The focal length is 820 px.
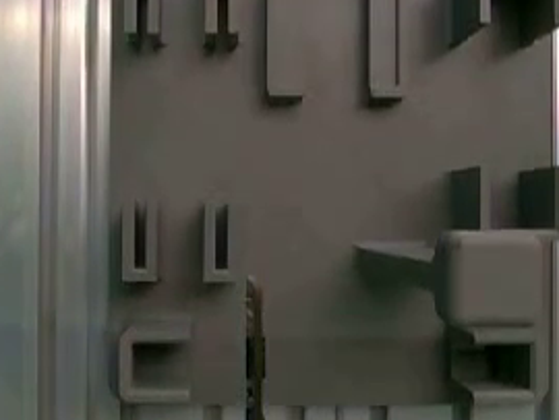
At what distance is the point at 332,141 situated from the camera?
15.26 inches

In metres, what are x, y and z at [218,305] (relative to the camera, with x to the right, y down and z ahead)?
(-0.029, 0.044, 0.382)

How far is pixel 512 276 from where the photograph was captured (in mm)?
254

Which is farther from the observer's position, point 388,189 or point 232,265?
point 388,189

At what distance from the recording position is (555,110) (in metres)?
0.402

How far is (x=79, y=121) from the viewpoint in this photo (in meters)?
0.383

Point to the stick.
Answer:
(257, 352)

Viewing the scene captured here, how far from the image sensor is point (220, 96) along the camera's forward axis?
383 mm

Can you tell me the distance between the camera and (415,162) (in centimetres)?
39.1

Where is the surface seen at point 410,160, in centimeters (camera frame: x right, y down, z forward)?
(6.1, -2.3, 39.1)

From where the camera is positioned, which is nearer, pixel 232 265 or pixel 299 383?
pixel 232 265

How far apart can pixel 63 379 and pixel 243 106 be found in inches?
6.06

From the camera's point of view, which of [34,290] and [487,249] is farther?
[34,290]

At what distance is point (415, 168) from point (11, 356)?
0.209 meters

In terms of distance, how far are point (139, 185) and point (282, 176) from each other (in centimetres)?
6.6

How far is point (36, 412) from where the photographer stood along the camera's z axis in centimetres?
37.8

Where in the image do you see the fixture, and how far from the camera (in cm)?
(330,187), 38.7 cm

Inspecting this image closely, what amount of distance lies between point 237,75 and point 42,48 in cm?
9.3

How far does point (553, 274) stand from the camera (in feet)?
1.327
